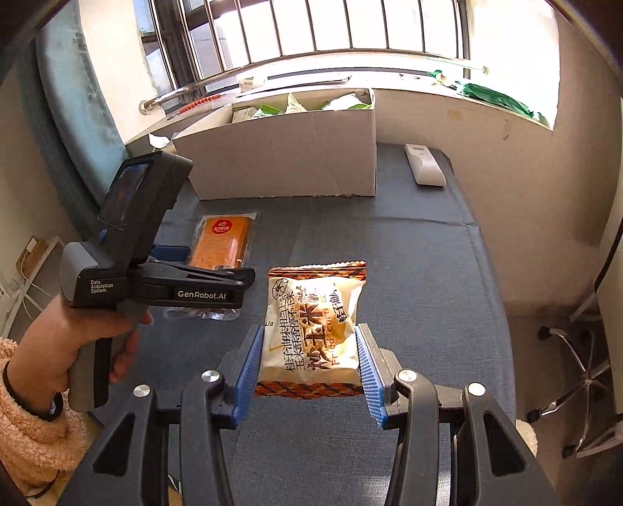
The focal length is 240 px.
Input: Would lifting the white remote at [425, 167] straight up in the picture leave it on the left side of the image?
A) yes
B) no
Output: B) no
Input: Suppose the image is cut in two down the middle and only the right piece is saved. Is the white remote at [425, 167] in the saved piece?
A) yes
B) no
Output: A) yes
